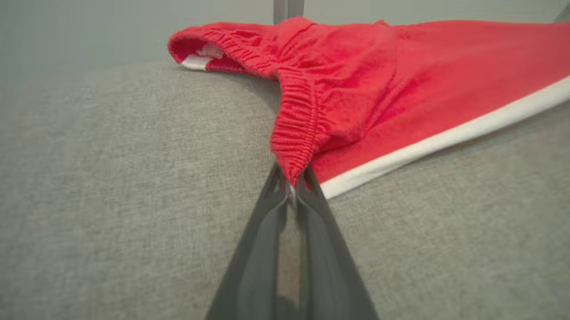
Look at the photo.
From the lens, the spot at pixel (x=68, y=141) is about 10.0 centimeters away.
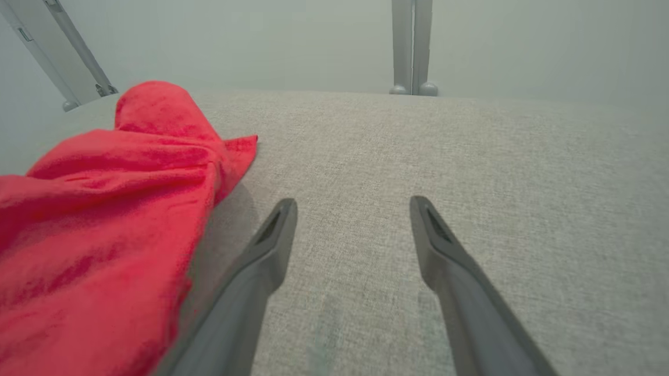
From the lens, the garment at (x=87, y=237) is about 14.2 centimeters away.
